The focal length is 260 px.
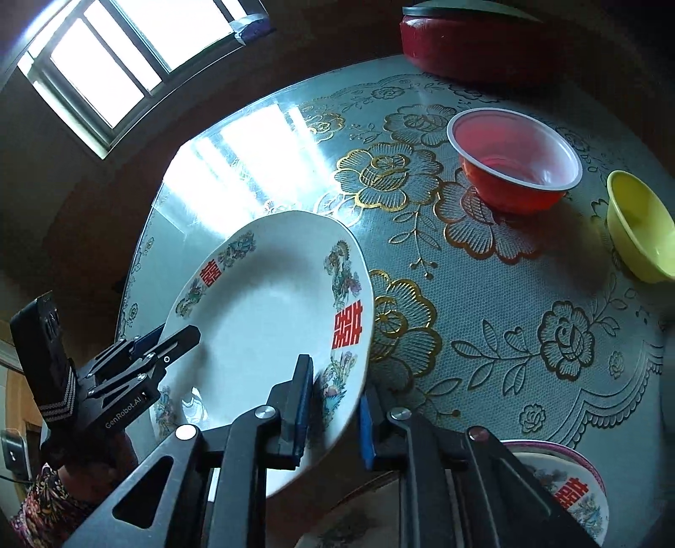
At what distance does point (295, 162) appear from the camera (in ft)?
0.850

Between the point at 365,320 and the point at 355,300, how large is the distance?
1.3 cm

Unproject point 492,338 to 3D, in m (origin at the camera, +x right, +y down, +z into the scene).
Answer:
(0.090, 0.026, 0.124)

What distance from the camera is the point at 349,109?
0.284m

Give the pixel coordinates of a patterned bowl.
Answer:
(565, 489)

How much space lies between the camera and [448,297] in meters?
0.144

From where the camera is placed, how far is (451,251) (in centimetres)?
15.6

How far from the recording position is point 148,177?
3.343 feet

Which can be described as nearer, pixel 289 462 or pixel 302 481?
pixel 289 462

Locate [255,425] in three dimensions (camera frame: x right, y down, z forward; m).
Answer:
(-0.023, 0.041, 0.069)

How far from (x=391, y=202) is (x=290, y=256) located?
92mm

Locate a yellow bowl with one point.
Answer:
(641, 229)

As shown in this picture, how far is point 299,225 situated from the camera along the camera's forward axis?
14.7cm

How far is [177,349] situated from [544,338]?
237 millimetres

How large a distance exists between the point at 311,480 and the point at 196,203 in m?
0.335

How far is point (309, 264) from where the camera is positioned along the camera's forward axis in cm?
14.8

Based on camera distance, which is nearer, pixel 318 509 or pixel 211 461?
pixel 211 461

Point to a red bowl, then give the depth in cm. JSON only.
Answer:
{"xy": [512, 162], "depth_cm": 16.8}

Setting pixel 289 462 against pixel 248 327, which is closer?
pixel 289 462

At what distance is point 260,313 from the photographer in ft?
0.537
